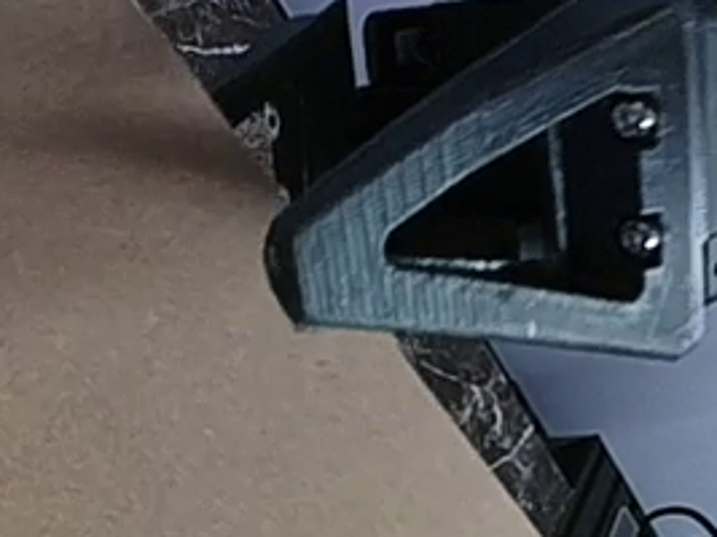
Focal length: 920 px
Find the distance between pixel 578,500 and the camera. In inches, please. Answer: 27.7 inches
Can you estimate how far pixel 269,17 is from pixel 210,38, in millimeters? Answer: 68 millimeters
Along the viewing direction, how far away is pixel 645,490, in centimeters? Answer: 76.8 centimeters
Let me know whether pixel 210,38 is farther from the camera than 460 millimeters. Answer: yes
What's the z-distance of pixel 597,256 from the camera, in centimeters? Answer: 16.0 centimeters
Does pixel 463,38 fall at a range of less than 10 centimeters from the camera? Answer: no
